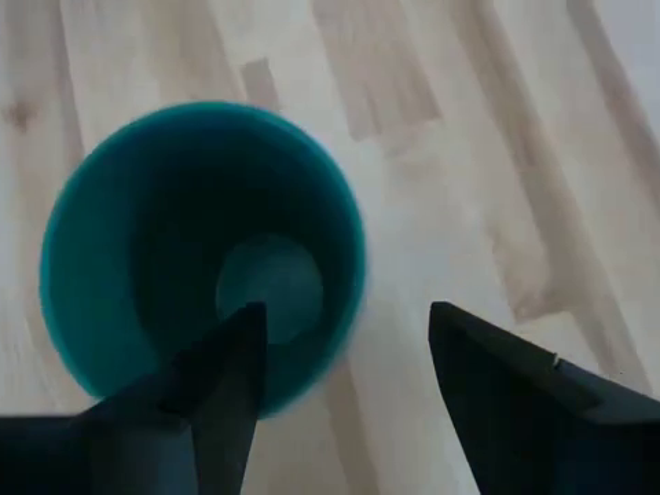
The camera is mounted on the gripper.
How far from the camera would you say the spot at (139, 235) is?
~0.136 m.

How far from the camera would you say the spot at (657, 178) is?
~0.190 m.

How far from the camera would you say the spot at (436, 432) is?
~0.173 m.

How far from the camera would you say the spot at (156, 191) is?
~0.132 m.

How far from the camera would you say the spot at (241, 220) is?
~0.180 m.

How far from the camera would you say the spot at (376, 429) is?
~0.175 m.

